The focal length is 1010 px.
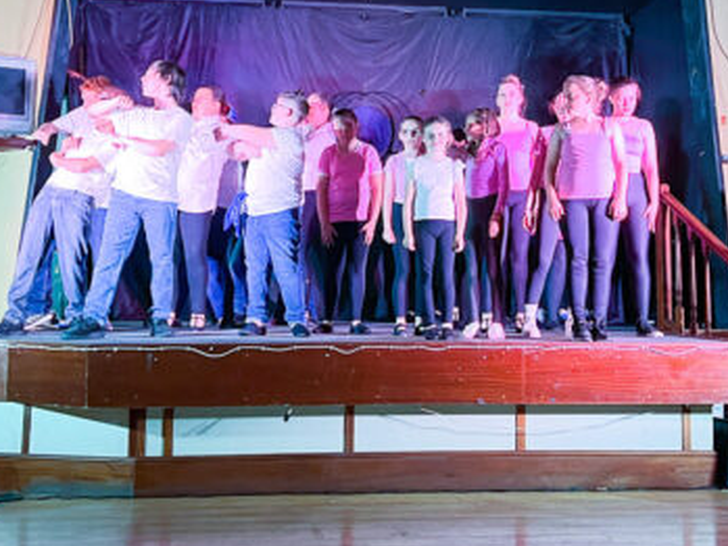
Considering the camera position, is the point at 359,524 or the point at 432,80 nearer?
the point at 359,524

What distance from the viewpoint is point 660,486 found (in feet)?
19.2

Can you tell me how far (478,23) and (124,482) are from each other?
485 cm

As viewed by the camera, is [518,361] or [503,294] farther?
[503,294]

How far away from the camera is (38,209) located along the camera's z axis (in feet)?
21.0

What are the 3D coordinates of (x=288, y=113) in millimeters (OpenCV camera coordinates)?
(-481, -1032, 6493)

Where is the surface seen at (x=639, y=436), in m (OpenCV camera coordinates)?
(1.58, 0.93, 5.86)

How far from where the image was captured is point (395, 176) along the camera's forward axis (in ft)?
22.6

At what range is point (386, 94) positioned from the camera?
8.43m

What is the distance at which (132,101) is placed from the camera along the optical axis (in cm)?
734

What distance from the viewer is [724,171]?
764cm

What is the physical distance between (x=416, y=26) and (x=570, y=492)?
4.32 metres

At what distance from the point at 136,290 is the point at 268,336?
8.26ft

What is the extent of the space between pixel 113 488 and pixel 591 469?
262 centimetres

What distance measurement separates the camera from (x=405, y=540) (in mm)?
4531

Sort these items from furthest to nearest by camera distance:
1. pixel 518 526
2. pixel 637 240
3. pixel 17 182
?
pixel 17 182 → pixel 637 240 → pixel 518 526

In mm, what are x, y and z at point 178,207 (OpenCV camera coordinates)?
(-1164, -425, 6462)

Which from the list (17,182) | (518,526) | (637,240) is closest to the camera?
(518,526)

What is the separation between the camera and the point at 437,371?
555cm

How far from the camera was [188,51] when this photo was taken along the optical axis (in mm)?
8283

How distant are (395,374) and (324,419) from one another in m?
0.50

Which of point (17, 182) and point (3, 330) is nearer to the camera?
point (3, 330)

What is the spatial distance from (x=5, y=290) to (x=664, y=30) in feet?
17.9
